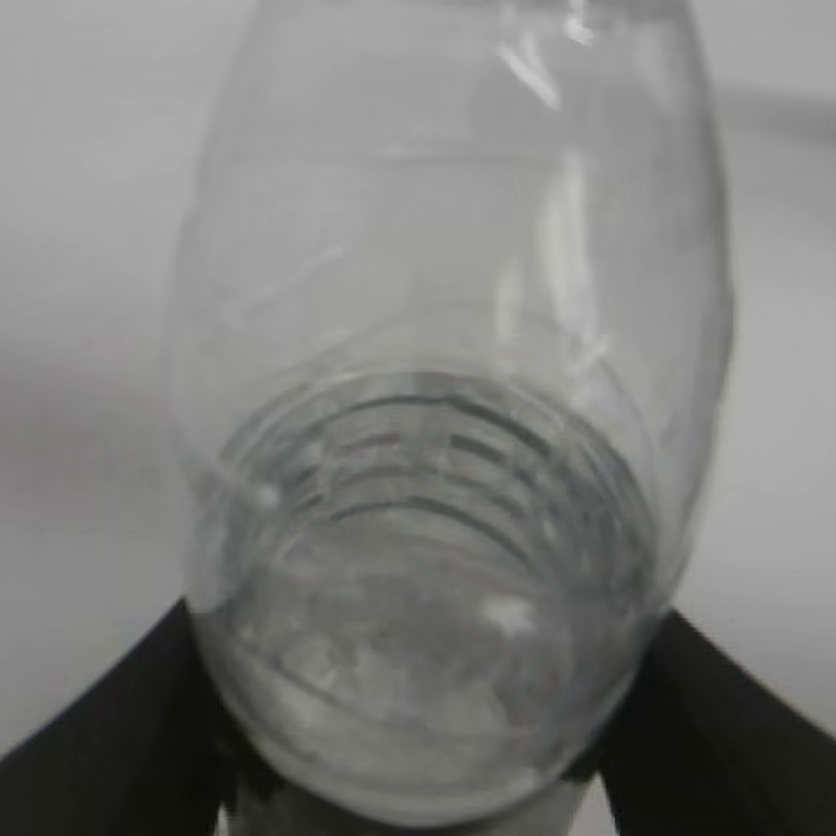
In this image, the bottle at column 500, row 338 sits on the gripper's right.
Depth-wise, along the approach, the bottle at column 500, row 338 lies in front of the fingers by 143mm.
